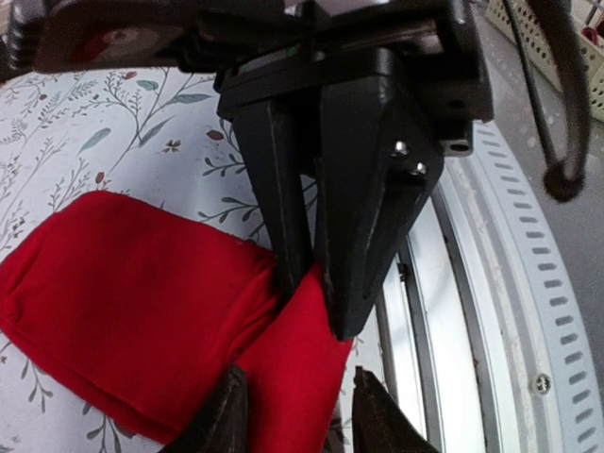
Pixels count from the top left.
**From where this photo was taken, how far away is pixel [402, 179]? No need to be exact. Say it as you would aloud.**
five inches

**Order pixel [29, 197] and pixel [549, 118] by distance to the camera: which is closest?**
pixel [29, 197]

**Find the distance between the rail at [491, 283] and the camera. No need to be exact. Say it as you would aloud.**
six inches

**Is the separation between pixel [309, 28] and the camera under 6.1 inches?**
yes

